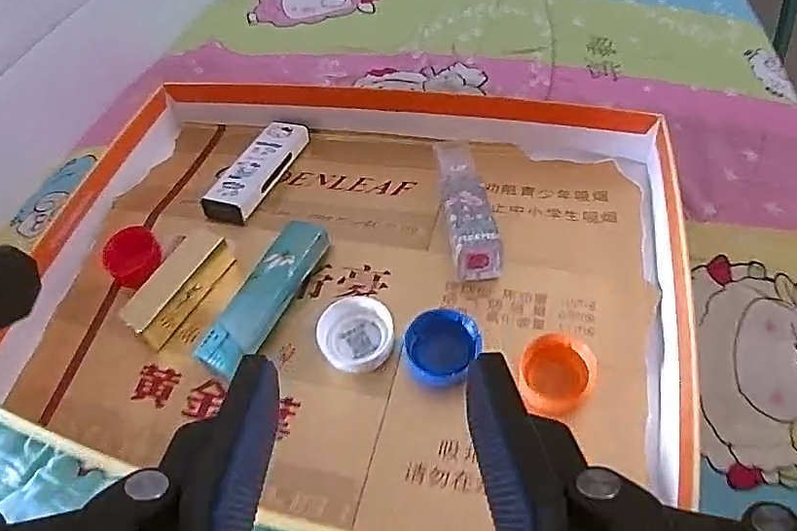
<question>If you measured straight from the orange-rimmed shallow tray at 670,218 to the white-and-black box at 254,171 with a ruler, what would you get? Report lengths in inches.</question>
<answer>approximately 8 in</answer>
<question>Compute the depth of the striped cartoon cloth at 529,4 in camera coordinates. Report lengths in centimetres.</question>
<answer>approximately 46 cm</answer>
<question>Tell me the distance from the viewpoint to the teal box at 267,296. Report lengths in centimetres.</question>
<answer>approximately 25 cm</answer>
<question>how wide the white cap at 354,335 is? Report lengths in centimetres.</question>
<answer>approximately 3 cm</answer>
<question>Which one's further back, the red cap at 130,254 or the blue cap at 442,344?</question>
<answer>the red cap</answer>
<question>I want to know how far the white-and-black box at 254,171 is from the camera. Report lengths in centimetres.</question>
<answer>approximately 31 cm</answer>
